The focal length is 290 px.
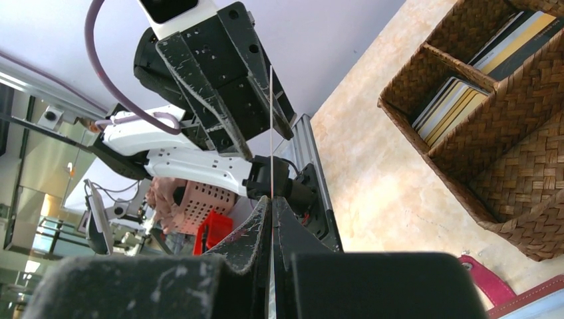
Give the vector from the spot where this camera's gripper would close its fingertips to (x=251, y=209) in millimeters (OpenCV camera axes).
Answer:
(-87, 122, 713)

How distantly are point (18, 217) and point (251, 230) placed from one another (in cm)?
416.2

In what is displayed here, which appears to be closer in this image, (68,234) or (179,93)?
(179,93)

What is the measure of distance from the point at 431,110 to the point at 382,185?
0.130 m

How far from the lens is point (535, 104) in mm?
271

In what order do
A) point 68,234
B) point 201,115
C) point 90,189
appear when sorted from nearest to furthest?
point 201,115 < point 90,189 < point 68,234

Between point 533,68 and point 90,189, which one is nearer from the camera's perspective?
point 533,68

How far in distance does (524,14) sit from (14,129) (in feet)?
13.292

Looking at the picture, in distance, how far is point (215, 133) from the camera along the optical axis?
0.235 metres

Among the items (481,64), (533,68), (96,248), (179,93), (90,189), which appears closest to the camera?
(533,68)

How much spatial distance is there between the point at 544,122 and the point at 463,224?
13.1 centimetres

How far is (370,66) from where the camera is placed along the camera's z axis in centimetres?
62.4

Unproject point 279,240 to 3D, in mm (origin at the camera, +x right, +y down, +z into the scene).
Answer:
(-1, 24, 89)

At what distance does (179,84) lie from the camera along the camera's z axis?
218mm

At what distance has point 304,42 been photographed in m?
0.704

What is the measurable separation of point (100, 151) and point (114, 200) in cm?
38.8

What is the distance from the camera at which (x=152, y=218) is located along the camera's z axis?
3.233 feet

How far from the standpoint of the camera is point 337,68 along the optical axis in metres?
0.746

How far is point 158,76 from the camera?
0.997 ft

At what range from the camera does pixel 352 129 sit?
58.8cm

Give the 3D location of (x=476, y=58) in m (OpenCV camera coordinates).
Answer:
(0.262, -0.139, 0.383)

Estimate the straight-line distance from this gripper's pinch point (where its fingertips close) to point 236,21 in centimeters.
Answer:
14.8

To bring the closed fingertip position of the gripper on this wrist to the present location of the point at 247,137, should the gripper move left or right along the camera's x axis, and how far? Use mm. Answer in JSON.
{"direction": "left", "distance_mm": 26}

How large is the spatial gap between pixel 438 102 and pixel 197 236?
0.810 meters

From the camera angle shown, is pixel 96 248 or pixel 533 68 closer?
pixel 533 68

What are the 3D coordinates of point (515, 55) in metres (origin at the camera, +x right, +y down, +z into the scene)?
(0.275, -0.125, 0.334)

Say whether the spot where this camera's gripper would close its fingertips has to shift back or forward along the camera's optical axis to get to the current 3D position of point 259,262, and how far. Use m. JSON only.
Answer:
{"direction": "back", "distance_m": 0.080}
